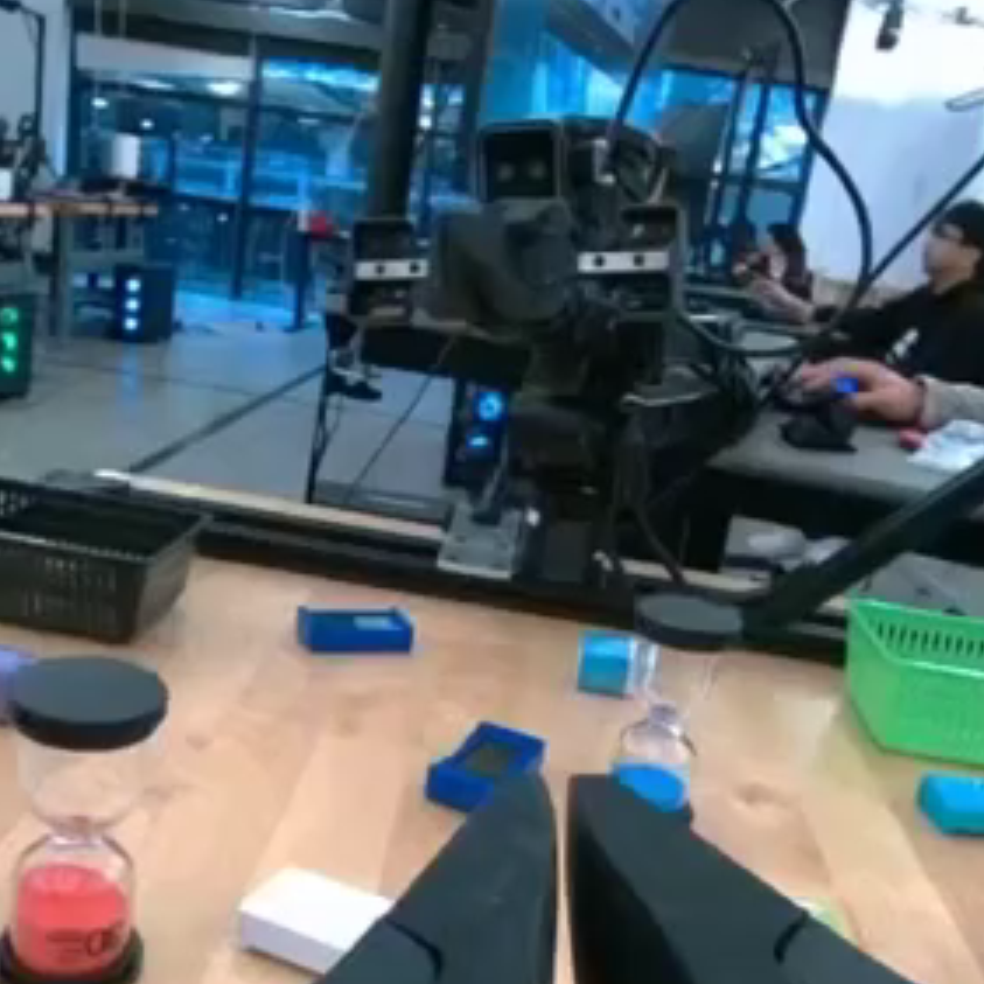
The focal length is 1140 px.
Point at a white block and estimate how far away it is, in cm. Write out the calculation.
Location: (309, 915)
Opposite edges: (294, 965), (324, 879)
Apparent span = √((324 − 294)² + (965 − 879)²) = 91 px
True span ≈ 3.1 cm
Depth = focal length × true span ÷ apparent span = 1140 × 3.1 ÷ 91 = 38.8 cm
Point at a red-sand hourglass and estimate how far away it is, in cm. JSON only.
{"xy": [82, 702], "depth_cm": 31.7}
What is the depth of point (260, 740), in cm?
52.7
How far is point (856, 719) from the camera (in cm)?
65.9
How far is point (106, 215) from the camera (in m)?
3.831
